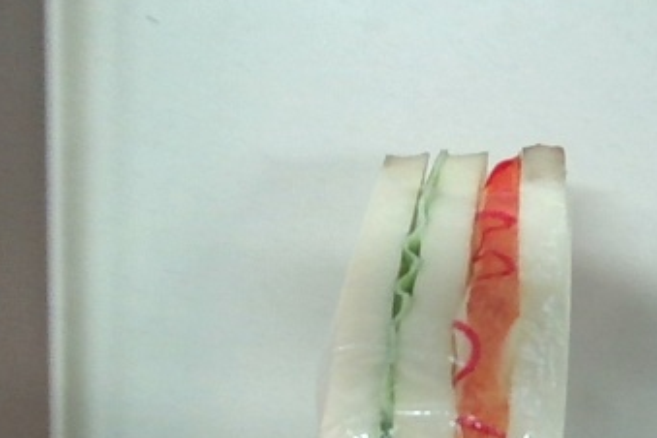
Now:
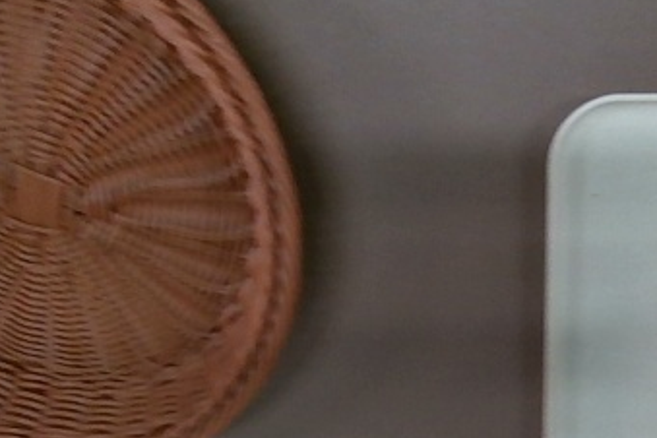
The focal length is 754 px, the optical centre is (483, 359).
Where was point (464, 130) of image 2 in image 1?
out of view
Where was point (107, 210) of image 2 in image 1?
out of view
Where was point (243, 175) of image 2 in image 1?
out of view
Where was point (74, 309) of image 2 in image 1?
out of view
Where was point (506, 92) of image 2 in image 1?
out of view
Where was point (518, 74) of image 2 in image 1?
out of view
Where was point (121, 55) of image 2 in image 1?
out of view
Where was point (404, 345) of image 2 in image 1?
out of view
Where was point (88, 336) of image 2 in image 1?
out of view
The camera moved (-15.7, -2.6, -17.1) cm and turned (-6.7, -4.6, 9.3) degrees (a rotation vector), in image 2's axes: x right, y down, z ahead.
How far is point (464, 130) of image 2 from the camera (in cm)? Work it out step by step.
Match in image 1: out of view, so can't triangulate
Depth by eye ≈ 38.4 cm
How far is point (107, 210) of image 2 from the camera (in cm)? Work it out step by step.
Match in image 1: out of view, so can't triangulate
Depth by eye ≈ 39.6 cm
